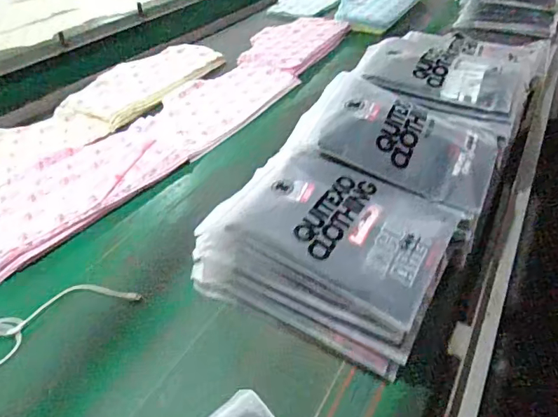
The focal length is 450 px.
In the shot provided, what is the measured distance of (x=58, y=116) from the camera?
1.264 metres

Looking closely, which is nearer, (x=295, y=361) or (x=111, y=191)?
(x=295, y=361)

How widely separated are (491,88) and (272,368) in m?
0.677

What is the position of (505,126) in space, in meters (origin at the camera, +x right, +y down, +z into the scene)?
(0.425, -0.155, 0.837)

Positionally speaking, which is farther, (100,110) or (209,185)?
(100,110)

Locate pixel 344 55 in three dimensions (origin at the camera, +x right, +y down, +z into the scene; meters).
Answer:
(0.232, -0.542, 1.580)

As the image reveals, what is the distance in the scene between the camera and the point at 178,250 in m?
0.857

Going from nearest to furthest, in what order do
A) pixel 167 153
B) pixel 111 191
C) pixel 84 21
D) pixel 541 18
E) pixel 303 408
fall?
pixel 303 408 → pixel 111 191 → pixel 167 153 → pixel 541 18 → pixel 84 21

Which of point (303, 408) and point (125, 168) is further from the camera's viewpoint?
point (125, 168)

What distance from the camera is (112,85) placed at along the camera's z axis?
1380mm

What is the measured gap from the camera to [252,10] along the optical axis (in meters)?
2.130

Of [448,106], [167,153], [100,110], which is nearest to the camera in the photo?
[448,106]

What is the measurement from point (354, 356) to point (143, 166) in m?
0.657

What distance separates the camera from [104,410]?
1.976ft

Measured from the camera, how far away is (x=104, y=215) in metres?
0.929

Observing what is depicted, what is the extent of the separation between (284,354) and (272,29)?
1.478m

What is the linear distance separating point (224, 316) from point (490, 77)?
70.1 cm

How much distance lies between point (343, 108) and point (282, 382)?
0.499 m

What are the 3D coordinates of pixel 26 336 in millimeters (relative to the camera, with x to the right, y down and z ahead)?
(-400, 203, 706)

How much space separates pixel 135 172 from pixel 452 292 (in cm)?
70.7

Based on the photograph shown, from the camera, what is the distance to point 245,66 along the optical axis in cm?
153.0

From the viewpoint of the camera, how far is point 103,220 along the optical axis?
92.4 centimetres

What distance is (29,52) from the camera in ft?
6.045
